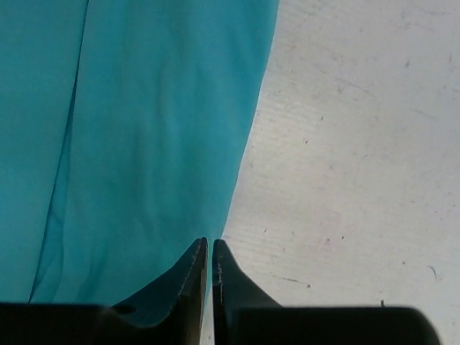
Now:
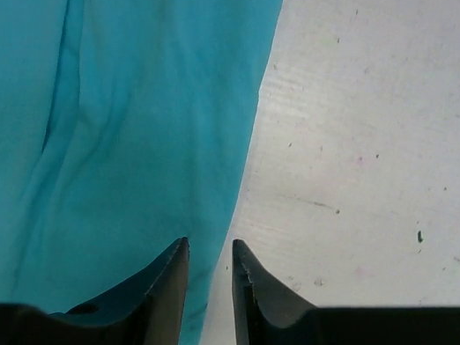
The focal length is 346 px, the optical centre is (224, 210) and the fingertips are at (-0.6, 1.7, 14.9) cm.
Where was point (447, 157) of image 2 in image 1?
[404, 236]
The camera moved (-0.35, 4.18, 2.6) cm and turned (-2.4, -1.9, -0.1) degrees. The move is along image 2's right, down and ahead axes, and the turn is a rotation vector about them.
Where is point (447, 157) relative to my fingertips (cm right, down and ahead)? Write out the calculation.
Same point in image 1: (404, 236)
Lens distortion: small
With the camera's turn undone = (404, 236) rotated by (2.4, 1.9, 0.1) degrees = (418, 222)
Disparity in y = 222 − 157 = 65 px
Pixels from centre = 222 − 210 = 12 px
Depth = (focal length × move down − pixels from centre × move ahead) / disparity = (346 × 4.18 − 12 × 2.6) / 65 = (1446.28 − 31.2) / 65 = 1415.08 / 65 = 21.8 cm
Right of the camera ≈ 14.2 cm
Down from the camera ≈ -3.4 cm
Offset = (right, down, depth) − fingertips = (14.2, -3.4, 21.8) − (-0.6, 1.7, 14.9) = (14.8, -5.1, 6.9) cm
Is that point where the fingertips would close? no
